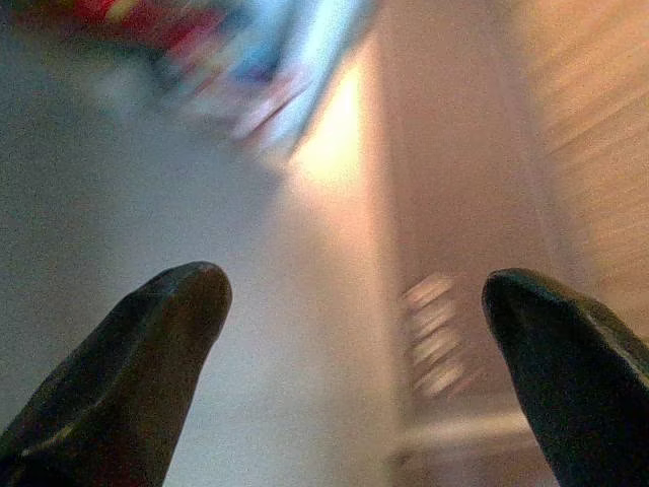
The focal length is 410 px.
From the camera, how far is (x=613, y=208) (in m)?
0.787

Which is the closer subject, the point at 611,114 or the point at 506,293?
the point at 506,293

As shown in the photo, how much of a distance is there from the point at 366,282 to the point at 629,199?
522mm

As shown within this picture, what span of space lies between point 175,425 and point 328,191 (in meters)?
0.709

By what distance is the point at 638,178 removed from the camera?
0.758m

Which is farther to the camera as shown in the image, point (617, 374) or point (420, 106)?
point (420, 106)

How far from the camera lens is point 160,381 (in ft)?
0.230

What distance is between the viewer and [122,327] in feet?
0.222

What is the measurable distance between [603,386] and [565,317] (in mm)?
13

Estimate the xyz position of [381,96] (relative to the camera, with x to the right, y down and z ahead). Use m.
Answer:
(0.121, -0.295, 0.851)

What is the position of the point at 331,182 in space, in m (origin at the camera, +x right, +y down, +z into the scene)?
(0.014, -0.106, 0.779)

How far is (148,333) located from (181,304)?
1.0cm

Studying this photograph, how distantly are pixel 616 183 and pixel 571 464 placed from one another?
897mm

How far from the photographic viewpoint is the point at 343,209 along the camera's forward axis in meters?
0.777

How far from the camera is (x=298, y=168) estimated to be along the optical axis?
30.07 inches

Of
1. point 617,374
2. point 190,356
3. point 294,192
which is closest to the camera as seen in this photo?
point 617,374

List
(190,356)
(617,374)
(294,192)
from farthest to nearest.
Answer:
(294,192)
(190,356)
(617,374)

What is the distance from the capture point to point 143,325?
68mm

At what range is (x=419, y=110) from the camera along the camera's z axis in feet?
2.823

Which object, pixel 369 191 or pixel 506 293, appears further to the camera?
pixel 369 191

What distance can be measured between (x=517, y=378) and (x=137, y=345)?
0.076 m

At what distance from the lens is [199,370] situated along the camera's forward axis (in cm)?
9.0

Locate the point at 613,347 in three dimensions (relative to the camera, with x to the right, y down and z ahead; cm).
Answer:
(4.6, 1.7, 6.4)
